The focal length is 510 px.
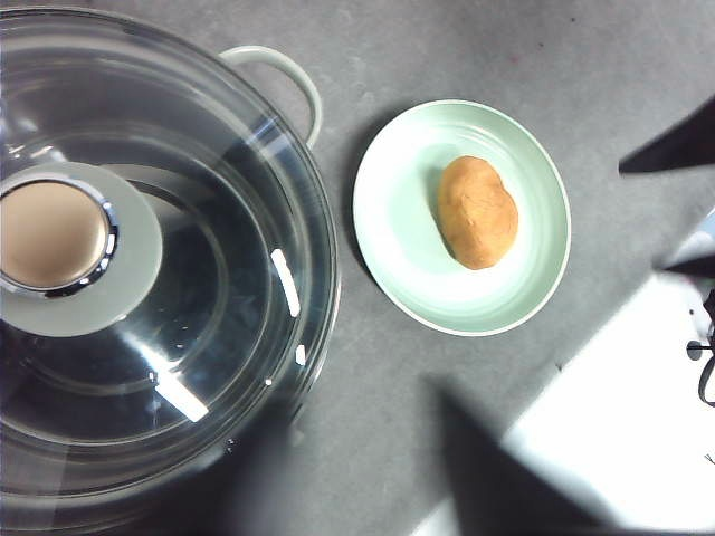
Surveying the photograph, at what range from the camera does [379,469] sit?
40.1 cm

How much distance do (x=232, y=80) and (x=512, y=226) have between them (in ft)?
0.855

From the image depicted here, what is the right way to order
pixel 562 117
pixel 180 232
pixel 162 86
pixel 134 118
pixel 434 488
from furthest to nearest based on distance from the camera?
pixel 562 117, pixel 434 488, pixel 180 232, pixel 134 118, pixel 162 86

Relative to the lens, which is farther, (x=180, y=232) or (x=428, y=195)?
(x=428, y=195)

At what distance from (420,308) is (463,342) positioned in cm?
5.1

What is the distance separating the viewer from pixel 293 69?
0.963 ft

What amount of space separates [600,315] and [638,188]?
0.143 metres

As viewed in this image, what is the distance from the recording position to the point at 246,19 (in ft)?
1.382

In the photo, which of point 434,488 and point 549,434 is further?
point 434,488

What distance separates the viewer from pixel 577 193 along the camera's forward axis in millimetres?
499

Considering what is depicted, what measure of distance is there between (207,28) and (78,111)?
167 millimetres

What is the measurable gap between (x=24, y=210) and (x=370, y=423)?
0.294 metres

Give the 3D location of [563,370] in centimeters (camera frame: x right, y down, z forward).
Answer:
(17.4, 9.4, 46.3)

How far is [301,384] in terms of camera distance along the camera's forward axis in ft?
0.859

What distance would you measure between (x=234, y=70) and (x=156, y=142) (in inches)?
3.59

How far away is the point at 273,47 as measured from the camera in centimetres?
42.5

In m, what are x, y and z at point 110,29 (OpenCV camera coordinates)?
(-0.127, -0.116, 0.248)

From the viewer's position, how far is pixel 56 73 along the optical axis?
0.258 m

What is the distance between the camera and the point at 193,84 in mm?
269

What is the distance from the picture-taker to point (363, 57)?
45.0cm

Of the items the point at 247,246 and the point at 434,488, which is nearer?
the point at 247,246

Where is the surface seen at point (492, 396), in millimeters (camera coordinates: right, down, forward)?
(104, 112, 439)

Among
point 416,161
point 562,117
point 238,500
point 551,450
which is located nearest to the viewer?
point 551,450
